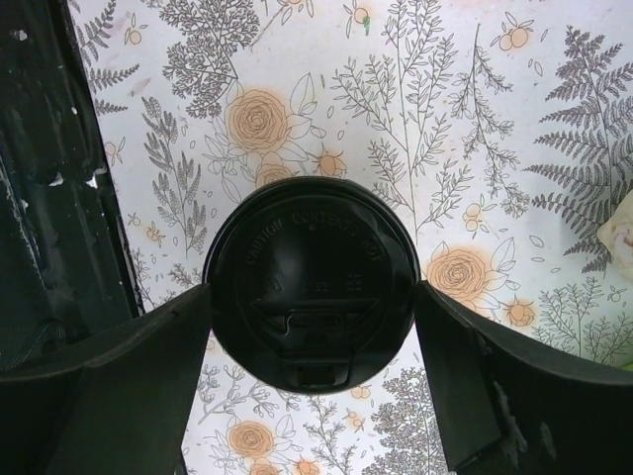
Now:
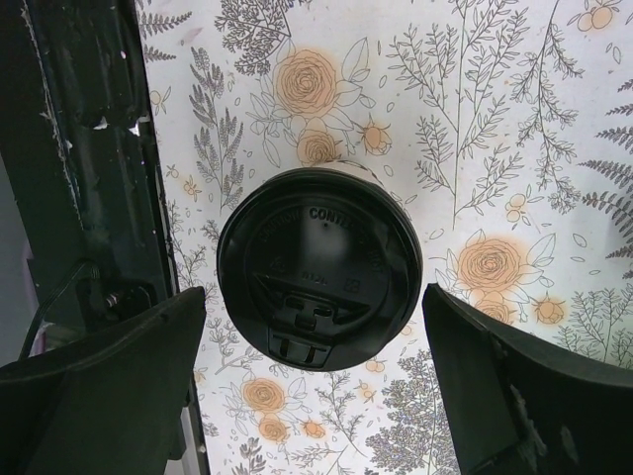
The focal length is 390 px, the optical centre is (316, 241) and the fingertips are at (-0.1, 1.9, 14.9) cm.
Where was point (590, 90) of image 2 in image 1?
[521, 102]
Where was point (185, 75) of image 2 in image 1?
[138, 124]
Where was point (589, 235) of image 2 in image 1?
[544, 235]
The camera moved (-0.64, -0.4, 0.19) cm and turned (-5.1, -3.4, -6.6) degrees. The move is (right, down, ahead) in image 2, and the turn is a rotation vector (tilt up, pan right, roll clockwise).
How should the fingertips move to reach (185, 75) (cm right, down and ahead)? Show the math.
Match in image 1: (138, 124)
Lens distortion: small
With the camera's turn undone = (138, 124) rotated by (5.1, 3.4, 6.6) degrees = (176, 70)
Parallax in x = 176 − 185 = -9 px, too small to triangulate
Estimated depth ≈ 25.1 cm
Right of the camera = (x − centre x) × depth / focal length = (185 − 316) × 25.1 / 390 = -8.4 cm
Down from the camera = (y − centre y) × depth / focal length = (75 − 241) × 25.1 / 390 = -10.7 cm
From the fingertips = (right, down, depth) − fingertips = (-8.4, -10.7, 25.1) − (-0.1, 1.9, 14.9) = (-8.3, -12.6, 10.2) cm
Between the fingers? no
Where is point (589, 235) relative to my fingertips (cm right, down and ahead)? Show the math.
Match in image 1: (544, 235)
Lens distortion: small, but the shift is too small to rely on once the turn is undone
Estimated depth ≈ 24.8 cm
Right of the camera ≈ 17.6 cm
Down from the camera ≈ -0.4 cm
From the fingertips = (right, down, depth) − fingertips = (17.6, -0.4, 24.8) − (-0.1, 1.9, 14.9) = (17.7, -2.3, 9.9) cm
Between the fingers? no
